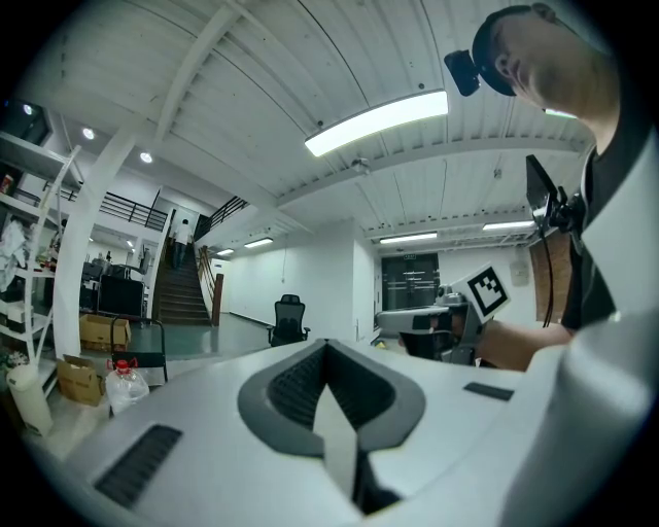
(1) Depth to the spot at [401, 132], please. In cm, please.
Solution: 130.8 centimetres.
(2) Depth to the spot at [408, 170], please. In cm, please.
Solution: 183.7 centimetres.
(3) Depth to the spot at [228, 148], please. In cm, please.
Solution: 153.3 centimetres.
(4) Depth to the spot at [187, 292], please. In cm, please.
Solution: 342.9 centimetres.
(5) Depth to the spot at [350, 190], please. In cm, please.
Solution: 243.0 centimetres.
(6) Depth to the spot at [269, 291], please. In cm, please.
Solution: 420.8 centimetres.
